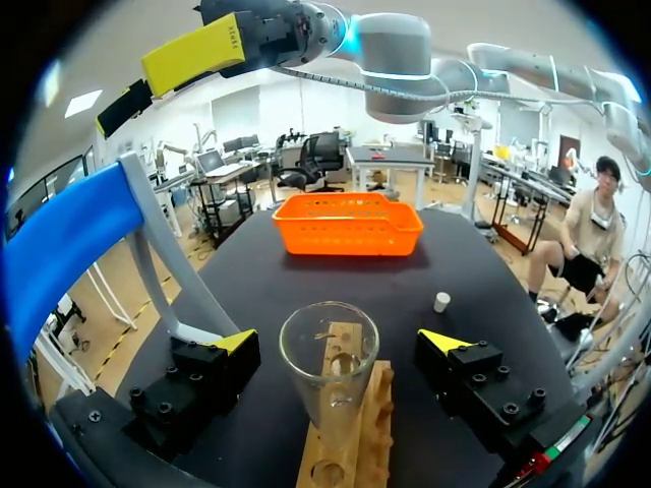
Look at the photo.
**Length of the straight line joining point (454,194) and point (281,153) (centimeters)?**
286.1 cm

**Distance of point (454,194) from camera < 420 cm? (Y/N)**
Y

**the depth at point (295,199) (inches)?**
20.1 in

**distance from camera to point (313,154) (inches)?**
92.7 in

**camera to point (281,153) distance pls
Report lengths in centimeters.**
226.8 cm

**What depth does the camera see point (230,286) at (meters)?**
0.372 m

